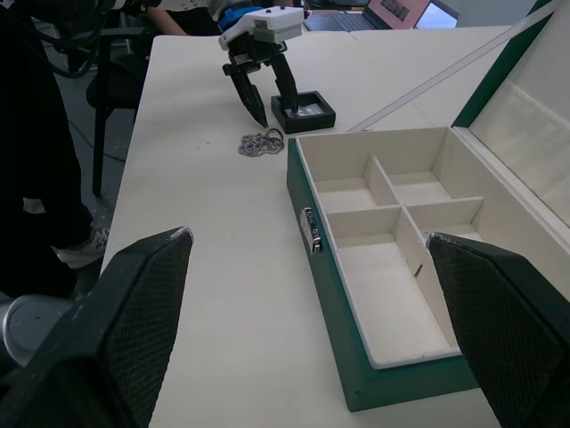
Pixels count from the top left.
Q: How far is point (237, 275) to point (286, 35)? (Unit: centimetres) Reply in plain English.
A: The actual distance between point (237, 275) and point (286, 35) is close to 25.7 centimetres.
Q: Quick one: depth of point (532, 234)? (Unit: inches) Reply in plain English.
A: In this image, the depth of point (532, 234) is roughly 10.4 inches.
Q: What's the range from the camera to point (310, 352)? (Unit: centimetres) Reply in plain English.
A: In this image, the depth of point (310, 352) is roughly 24.0 centimetres.
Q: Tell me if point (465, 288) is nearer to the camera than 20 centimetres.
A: Yes
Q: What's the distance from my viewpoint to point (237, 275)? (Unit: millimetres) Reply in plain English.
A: Point (237, 275) is at a depth of 282 millimetres.
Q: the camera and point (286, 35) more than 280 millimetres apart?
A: Yes
